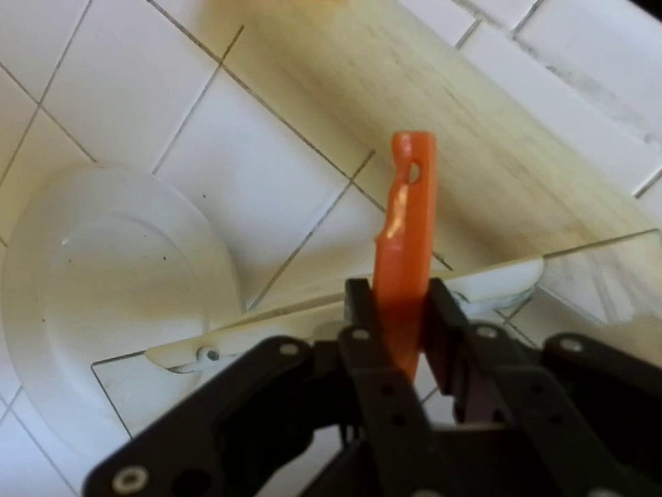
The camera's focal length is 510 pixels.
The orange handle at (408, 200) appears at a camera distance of 15.9 cm.
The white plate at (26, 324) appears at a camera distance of 36.7 cm.
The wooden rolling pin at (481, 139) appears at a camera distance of 20.9 cm.
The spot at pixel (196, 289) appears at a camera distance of 32.2 cm.
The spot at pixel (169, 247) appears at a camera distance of 32.4 cm.
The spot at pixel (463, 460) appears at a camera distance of 8.8 cm.
